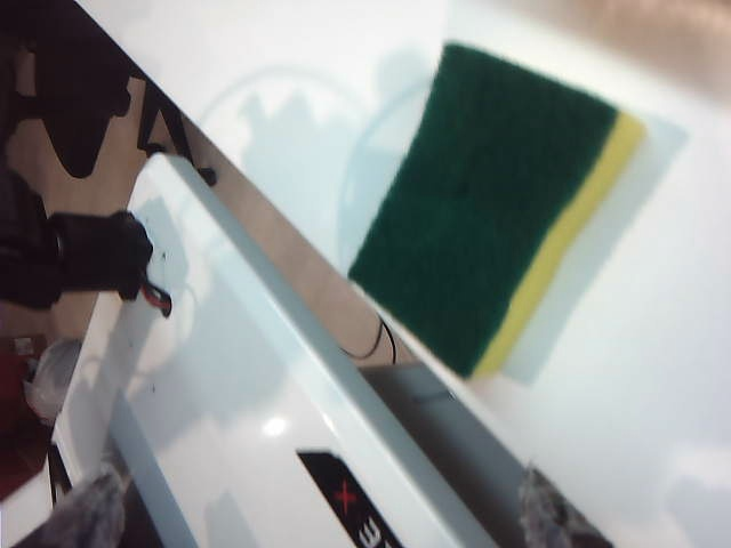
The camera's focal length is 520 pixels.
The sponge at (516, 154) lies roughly 5 inches from the fingertips.
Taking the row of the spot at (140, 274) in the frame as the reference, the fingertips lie below it.
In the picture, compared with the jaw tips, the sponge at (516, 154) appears higher.
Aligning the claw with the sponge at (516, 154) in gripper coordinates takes 2 inches right and 1 inch up.
